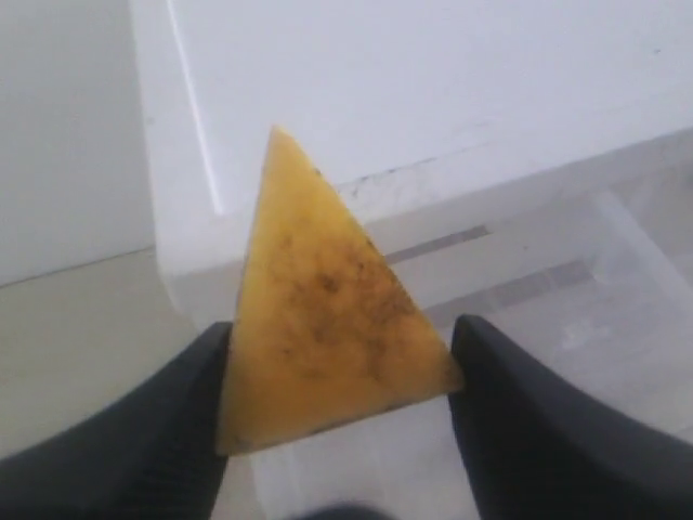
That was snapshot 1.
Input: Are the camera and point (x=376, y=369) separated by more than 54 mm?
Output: yes
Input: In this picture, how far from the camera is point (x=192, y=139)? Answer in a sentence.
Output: Along the camera's viewing axis, point (x=192, y=139) is 205 mm out.
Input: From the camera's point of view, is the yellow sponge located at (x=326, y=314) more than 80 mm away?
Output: yes
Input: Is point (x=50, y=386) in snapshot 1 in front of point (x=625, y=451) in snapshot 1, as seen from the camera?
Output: no
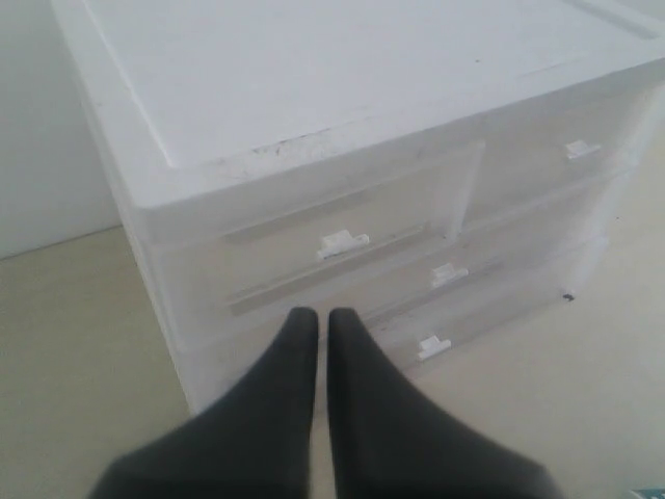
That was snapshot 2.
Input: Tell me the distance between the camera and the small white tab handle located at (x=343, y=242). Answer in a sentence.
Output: In this image, the depth of the small white tab handle located at (x=343, y=242) is roughly 282 mm.
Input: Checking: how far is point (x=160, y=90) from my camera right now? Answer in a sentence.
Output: Point (x=160, y=90) lies at roughly 271 mm from the camera.
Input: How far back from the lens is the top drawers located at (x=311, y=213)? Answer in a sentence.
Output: The top drawers located at (x=311, y=213) sit 256 mm from the camera.
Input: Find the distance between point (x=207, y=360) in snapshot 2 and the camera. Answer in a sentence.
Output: The distance between the lens and point (x=207, y=360) in snapshot 2 is 278 mm.
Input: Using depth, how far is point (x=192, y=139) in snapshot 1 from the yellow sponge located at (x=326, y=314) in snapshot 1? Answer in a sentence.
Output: From point (x=192, y=139) in snapshot 1 to the yellow sponge located at (x=326, y=314) in snapshot 1 it is 123 mm.
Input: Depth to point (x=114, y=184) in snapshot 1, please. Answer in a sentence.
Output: Point (x=114, y=184) in snapshot 1 has a depth from the camera of 435 mm.
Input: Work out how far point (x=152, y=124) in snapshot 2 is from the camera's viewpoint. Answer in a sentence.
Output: The camera is separated from point (x=152, y=124) in snapshot 2 by 246 mm.
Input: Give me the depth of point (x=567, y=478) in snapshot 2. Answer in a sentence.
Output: Point (x=567, y=478) in snapshot 2 lies at roughly 353 mm from the camera.
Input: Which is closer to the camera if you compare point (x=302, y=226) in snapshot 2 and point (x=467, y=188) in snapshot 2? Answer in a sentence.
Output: Between point (x=302, y=226) in snapshot 2 and point (x=467, y=188) in snapshot 2, the one more in the foreground is point (x=302, y=226) in snapshot 2.
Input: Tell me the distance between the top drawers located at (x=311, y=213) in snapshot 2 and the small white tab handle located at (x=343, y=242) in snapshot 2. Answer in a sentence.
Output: The Euclidean distance from the top drawers located at (x=311, y=213) in snapshot 2 to the small white tab handle located at (x=343, y=242) in snapshot 2 measures 35 mm.
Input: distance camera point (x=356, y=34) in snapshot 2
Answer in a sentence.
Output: The scene depth at point (x=356, y=34) in snapshot 2 is 330 mm.
